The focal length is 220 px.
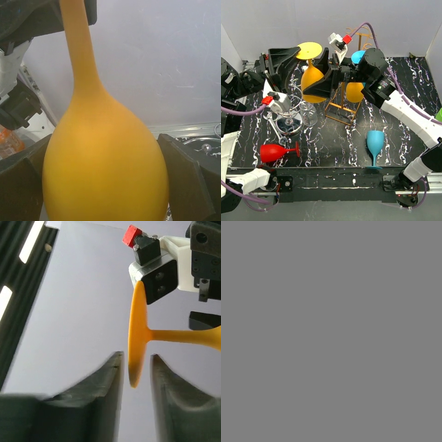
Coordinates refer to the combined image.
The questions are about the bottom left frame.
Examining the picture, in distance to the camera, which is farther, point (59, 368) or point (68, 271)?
point (68, 271)

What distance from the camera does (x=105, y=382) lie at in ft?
0.30

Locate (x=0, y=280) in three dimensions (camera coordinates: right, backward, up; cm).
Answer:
(-130.9, -280.6, 61.4)

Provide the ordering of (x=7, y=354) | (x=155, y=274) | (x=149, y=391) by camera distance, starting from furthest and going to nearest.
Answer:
(x=7, y=354) → (x=149, y=391) → (x=155, y=274)

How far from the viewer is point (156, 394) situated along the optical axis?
7.8 cm

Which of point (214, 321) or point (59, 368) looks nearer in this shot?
point (214, 321)

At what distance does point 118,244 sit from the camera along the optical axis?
89.9 cm

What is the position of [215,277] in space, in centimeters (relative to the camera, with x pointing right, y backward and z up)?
(8.8, -17.3, 4.6)

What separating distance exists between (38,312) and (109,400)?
0.80 metres

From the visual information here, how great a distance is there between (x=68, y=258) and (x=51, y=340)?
341 millimetres

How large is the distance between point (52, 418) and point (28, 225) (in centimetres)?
355.9

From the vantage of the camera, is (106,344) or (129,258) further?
(129,258)

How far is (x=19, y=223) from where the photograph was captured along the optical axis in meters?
3.01

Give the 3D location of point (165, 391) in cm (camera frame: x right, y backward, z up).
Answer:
(2.1, -7.9, -2.2)

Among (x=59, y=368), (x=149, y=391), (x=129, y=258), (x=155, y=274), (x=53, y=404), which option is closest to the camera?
(x=53, y=404)

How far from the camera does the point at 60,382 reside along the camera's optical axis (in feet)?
2.40

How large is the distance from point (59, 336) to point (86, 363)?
0.454 feet

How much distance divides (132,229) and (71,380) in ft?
1.97

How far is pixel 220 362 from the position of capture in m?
0.70

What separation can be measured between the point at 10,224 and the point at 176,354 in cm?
293.8

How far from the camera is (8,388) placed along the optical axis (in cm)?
73.8

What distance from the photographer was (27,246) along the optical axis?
312.3 centimetres

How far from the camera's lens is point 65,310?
0.82 meters
